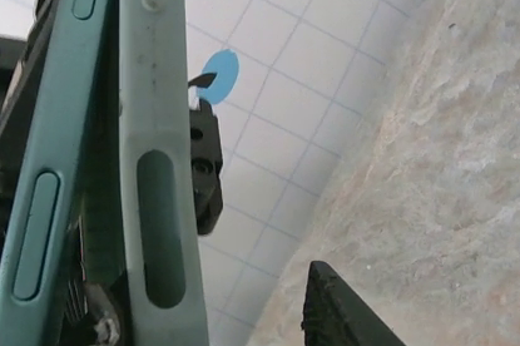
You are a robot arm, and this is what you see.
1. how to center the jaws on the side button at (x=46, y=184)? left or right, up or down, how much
Left by 2.9cm / up by 2.9cm.
